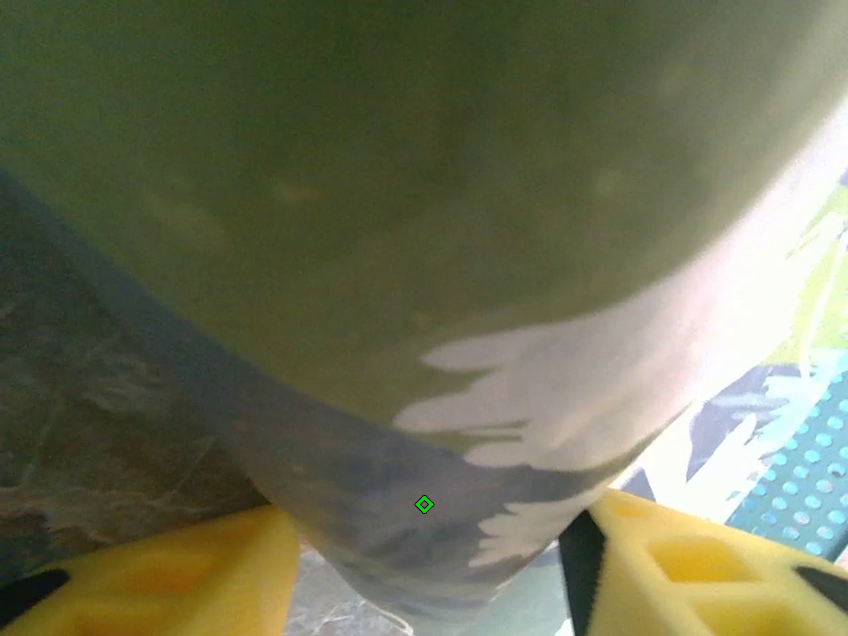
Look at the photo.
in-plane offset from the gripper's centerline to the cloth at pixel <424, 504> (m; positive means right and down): [0.000, -0.022]
